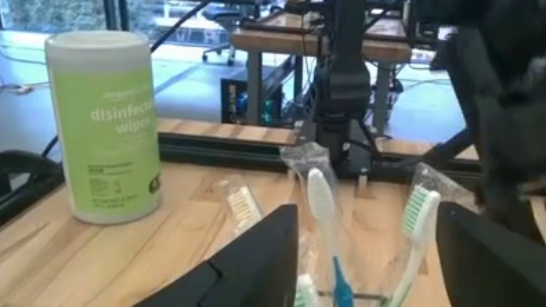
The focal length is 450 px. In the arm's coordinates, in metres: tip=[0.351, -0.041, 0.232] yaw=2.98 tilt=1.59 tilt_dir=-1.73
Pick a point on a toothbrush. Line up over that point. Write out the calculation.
Toothbrush: pixel (321, 199)
Where the gripper would land: below the image
Gap right in the image ~ -0.012 m
Gap up in the image ~ 0.130 m
Image right, in the arm's axes = (cos(yaw), sin(yaw)) = (cos(2.98), sin(2.98)) = (-0.987, 0.161)
Image up, in the arm's axes = (-sin(yaw), cos(yaw)) = (-0.161, -0.987)
Move = gap right * image right + gap up * image up = -0.012 * (-0.987, 0.161) + 0.130 * (-0.161, -0.987) = (-0.009, -0.130) m
New position = tip + move = (0.351, -0.041) + (-0.009, -0.130) = (0.342, -0.171) m
Distance to move = sqrt((-0.009)**2 + (-0.130)**2) = 0.130 m
Lined up before moving (within 0.02 m)? 0.130 >= 0.02, so no
